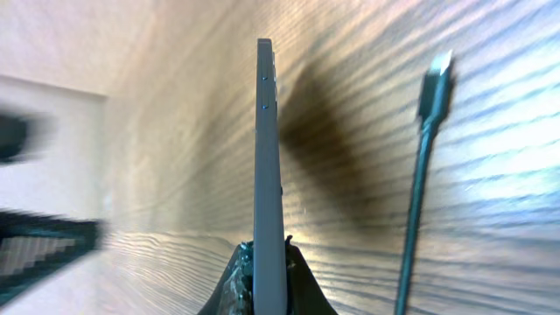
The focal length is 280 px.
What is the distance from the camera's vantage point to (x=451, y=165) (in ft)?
0.383

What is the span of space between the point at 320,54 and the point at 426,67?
0.068 meters

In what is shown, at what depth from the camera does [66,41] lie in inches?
22.04

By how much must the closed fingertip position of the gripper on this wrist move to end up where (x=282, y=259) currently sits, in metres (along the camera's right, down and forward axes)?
(0.001, -0.008, -0.022)

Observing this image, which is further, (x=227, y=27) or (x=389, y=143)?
(x=227, y=27)

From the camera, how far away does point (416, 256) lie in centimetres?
12.5

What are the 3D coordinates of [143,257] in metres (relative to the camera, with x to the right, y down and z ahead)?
(-0.205, 0.156, 0.433)

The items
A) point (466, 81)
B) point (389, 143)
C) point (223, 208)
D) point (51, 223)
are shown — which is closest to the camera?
point (466, 81)

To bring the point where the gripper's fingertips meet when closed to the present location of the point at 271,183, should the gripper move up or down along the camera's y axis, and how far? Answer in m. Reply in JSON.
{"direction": "up", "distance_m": 0.026}

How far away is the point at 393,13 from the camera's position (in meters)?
0.140

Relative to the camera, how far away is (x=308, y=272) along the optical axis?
7.3 centimetres

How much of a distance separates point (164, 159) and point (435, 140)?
34.5cm

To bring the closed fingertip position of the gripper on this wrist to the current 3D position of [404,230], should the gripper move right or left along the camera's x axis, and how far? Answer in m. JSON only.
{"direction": "right", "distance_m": 0.059}

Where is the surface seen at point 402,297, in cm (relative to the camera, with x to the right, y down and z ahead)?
(5.7, 6.4, 12.8)

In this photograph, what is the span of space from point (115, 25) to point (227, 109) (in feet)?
1.377

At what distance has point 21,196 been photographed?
736 millimetres

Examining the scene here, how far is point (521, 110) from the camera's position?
0.101 meters

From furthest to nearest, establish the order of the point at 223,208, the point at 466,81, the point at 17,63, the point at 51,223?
the point at 17,63 → the point at 223,208 → the point at 51,223 → the point at 466,81

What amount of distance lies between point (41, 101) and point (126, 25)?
459 millimetres

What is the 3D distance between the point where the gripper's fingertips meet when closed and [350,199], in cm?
7.2

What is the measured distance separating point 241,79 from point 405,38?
144mm

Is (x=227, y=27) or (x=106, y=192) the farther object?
(x=106, y=192)

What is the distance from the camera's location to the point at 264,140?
0.327 feet

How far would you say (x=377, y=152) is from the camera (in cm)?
14.3

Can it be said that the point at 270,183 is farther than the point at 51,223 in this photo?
No

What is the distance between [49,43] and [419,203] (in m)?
0.723

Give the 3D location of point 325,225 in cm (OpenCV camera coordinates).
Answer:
(2.8, 4.0, 16.6)
